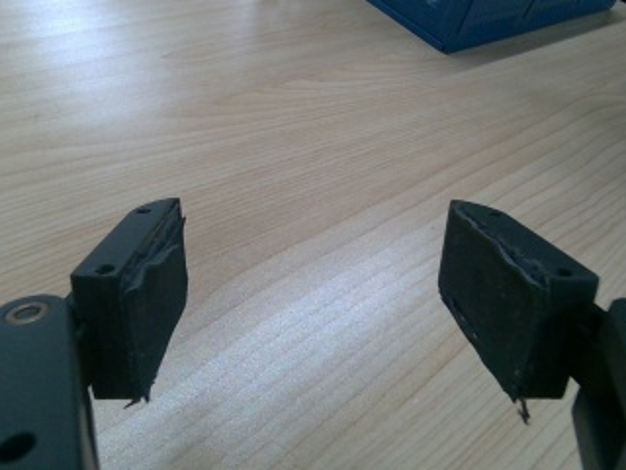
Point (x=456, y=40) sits 31.8 centimeters from the camera.
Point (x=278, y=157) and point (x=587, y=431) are 17.8 centimeters apart.
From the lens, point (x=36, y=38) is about 24.8 centimeters away.
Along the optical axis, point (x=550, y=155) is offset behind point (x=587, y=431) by 19.5 centimeters.
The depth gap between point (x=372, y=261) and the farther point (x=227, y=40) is 9.3 centimeters.
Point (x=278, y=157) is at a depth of 22.1 centimeters.
